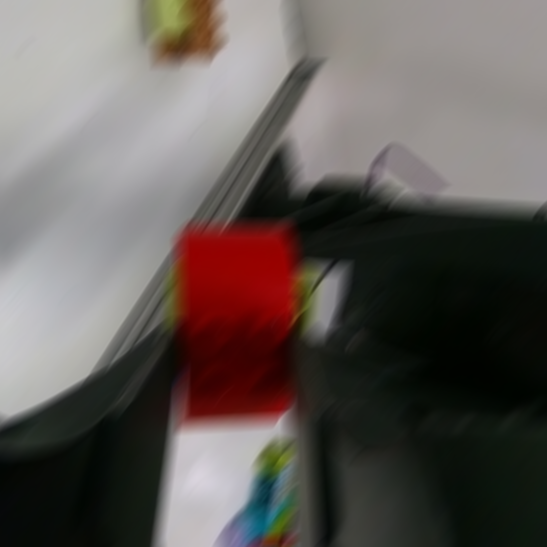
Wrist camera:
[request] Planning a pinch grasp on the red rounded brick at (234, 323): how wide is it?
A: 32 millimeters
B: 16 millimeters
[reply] A
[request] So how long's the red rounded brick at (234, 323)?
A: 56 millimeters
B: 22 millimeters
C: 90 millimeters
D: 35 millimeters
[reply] A
